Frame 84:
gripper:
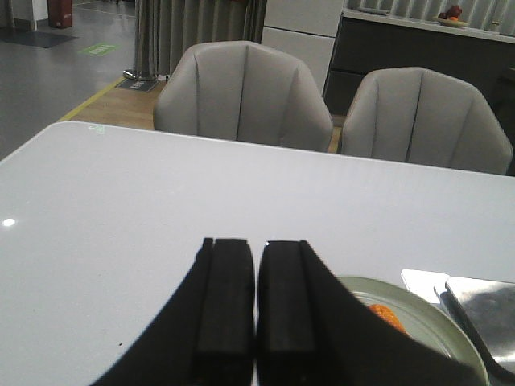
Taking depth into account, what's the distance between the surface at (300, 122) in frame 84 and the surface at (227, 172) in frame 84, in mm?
Roughly 417 mm
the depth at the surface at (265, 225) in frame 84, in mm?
Roughly 611 mm
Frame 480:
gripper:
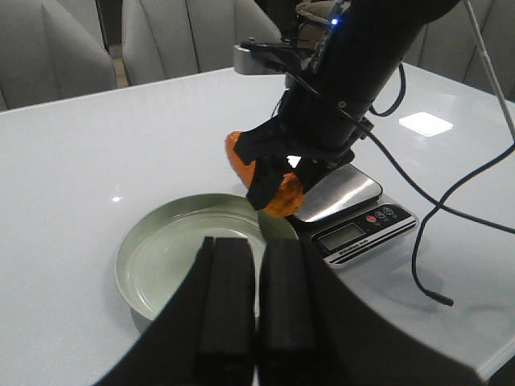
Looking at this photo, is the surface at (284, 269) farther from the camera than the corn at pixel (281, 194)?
Nope
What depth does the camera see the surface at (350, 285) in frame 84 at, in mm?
Roughly 481 mm
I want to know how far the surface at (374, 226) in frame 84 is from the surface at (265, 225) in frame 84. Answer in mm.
Roughly 187 mm
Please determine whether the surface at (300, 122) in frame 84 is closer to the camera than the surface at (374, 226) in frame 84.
Nope
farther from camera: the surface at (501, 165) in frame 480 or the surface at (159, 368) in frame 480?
The surface at (501, 165) in frame 480
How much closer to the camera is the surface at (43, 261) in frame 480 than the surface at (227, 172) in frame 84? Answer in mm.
306 mm
